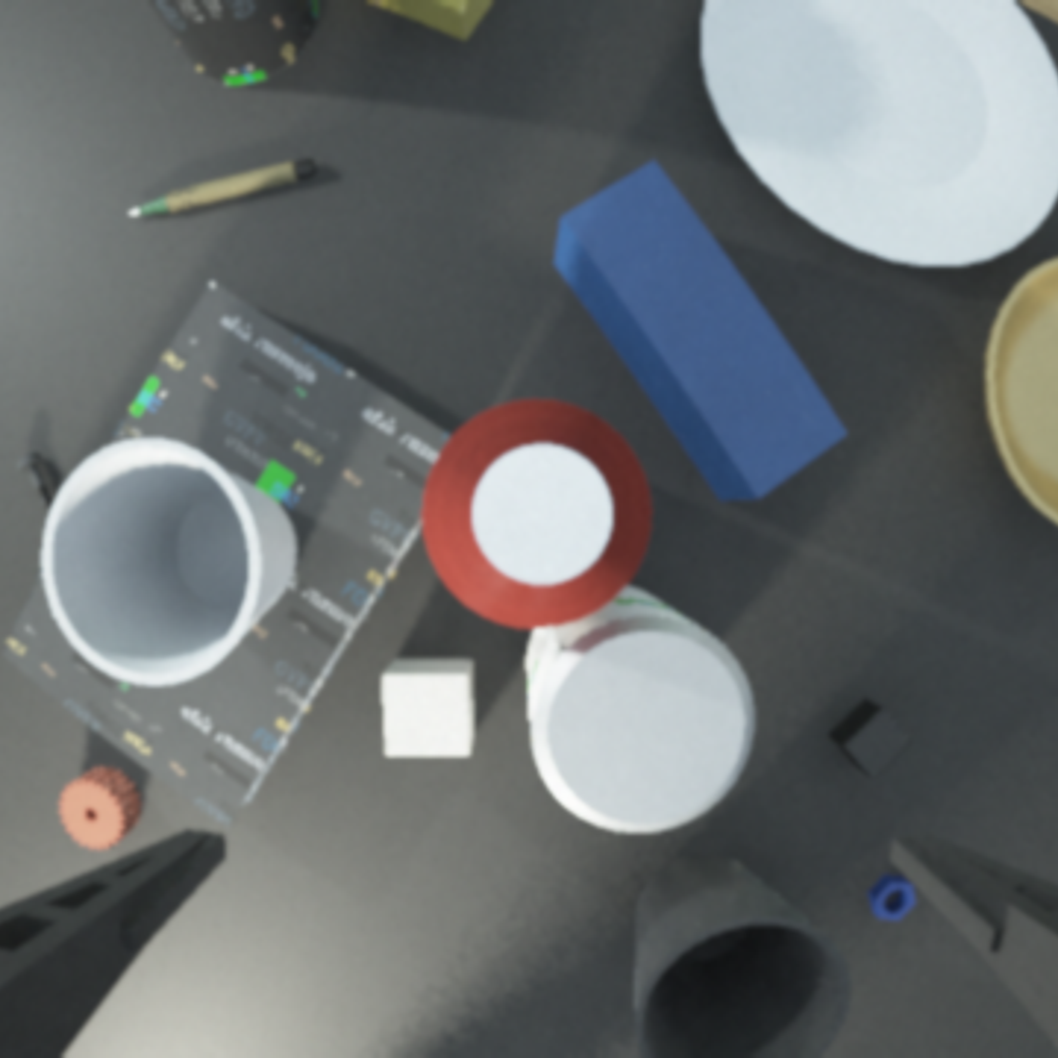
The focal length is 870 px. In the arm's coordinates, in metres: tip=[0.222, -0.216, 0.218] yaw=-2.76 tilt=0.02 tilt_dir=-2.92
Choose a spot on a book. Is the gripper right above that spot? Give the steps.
Book: pixel (336, 518)
Going straight down, the gripper lands at: (541, 696)
Gap right in the picture ≈ -0.077 m
Gap up in the picture ≈ 0.049 m
Picture right, in the arm's axes = (cos(yaw), sin(yaw)) = (cos(-2.76), sin(-2.76)) = (-0.928, -0.372)
Picture up, in the arm's axes = (-sin(yaw), cos(yaw)) = (0.372, -0.928)
Move = gap right * picture right + gap up * picture up = -0.077 * (-0.928, -0.372) + 0.049 * (0.372, -0.928) = (0.090, -0.017) m
Target = tip + move = (0.222, -0.216) + (0.090, -0.017) = (0.312, -0.233) m
Distance to move = sqrt(0.090^2 + (-0.017)^2) = 0.092 m
Lined up (within 0.02 m)? 0.092 >= 0.02, so no
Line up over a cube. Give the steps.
Cube: pixel (427, 709)
Going straight down, the gripper lands at: (541, 696)
Gap right in the picture ≈ -0.042 m
Gap up in the picture ≈ -0.025 m
Picture right, in the arm's axes = (cos(yaw), sin(yaw)) = (cos(-2.76), sin(-2.76)) = (-0.928, -0.372)
Picture up, in the arm's axes = (-sin(yaw), cos(yaw)) = (0.372, -0.928)
Move = gap right * picture right + gap up * picture up = -0.042 * (-0.928, -0.372) + (-0.025) * (0.372, -0.928) = (0.030, 0.039) m
Target = tip + move = (0.222, -0.216) + (0.030, 0.039) = (0.252, -0.177) m
Distance to move = sqrt(0.030^2 + 0.039^2) = 0.049 m
Lined up before the move (within 0.02 m)? 0.049 >= 0.02, so no
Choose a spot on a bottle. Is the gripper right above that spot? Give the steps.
Bottle: pixel (536, 512)
Going straight down, the gripper lands at: (541, 696)
Gap right in the picture ≈ -0.004 m
Gap up in the picture ≈ 0.052 m
Picture right, in the arm's axes = (cos(yaw), sin(yaw)) = (cos(-2.76), sin(-2.76)) = (-0.928, -0.372)
Picture up, in the arm's axes = (-sin(yaw), cos(yaw)) = (0.372, -0.928)
Move = gap right * picture right + gap up * picture up = -0.004 * (-0.928, -0.372) + 0.052 * (0.372, -0.928) = (0.023, -0.047) m
Target = tip + move = (0.222, -0.216) + (0.023, -0.047) = (0.245, -0.263) m
Distance to move = sqrt(0.023^2 + (-0.047)^2) = 0.052 m
Lined up (within 0.02 m)? 0.052 >= 0.02, so no
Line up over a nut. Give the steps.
Nut: pixel (897, 903)
Going straight down, the gripper lands at: (541, 696)
Gap right in the picture ≈ 0.176 m
Gap up in the picture ≈ -0.134 m
Picture right, in the arm's axes = (cos(yaw), sin(yaw)) = (cos(-2.76), sin(-2.76)) = (-0.928, -0.372)
Picture up, in the arm's axes = (-sin(yaw), cos(yaw)) = (0.372, -0.928)
Move = gap right * picture right + gap up * picture up = 0.176 * (-0.928, -0.372) + (-0.134) * (0.372, -0.928) = (-0.213, 0.059) m
Target = tip + move = (0.222, -0.216) + (-0.213, 0.059) = (0.009, -0.157) m
Distance to move = sqrt((-0.213)^2 + 0.059^2) = 0.221 m
Lined up before the move (within 0.02 m)? 0.221 >= 0.02, so no
